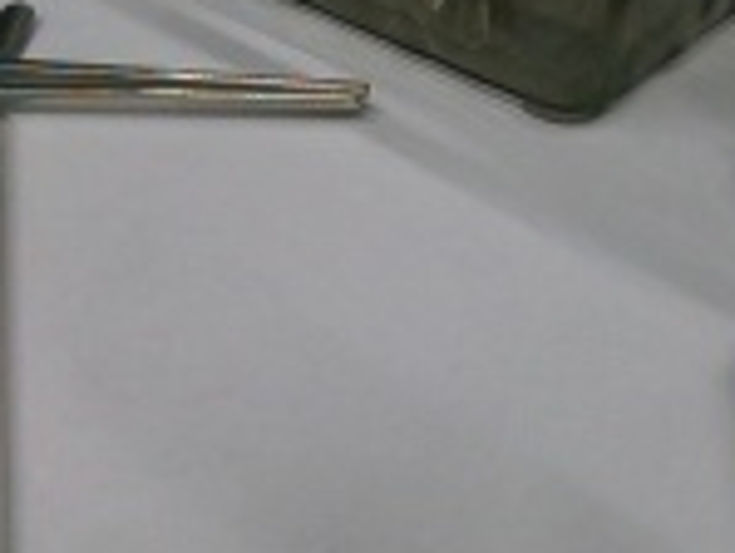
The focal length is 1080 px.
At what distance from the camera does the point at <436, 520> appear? 166 millimetres.
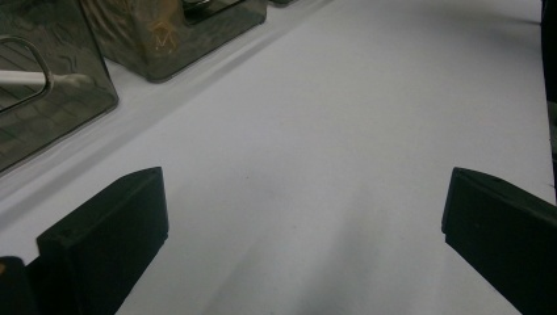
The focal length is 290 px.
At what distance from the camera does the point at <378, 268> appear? 141 millimetres.
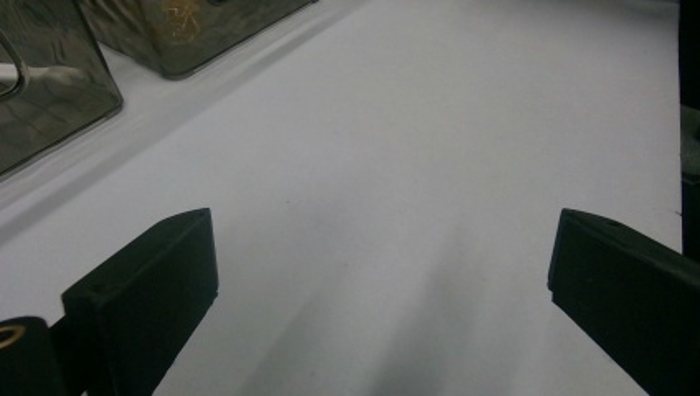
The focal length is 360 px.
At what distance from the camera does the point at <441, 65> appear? 248 millimetres.
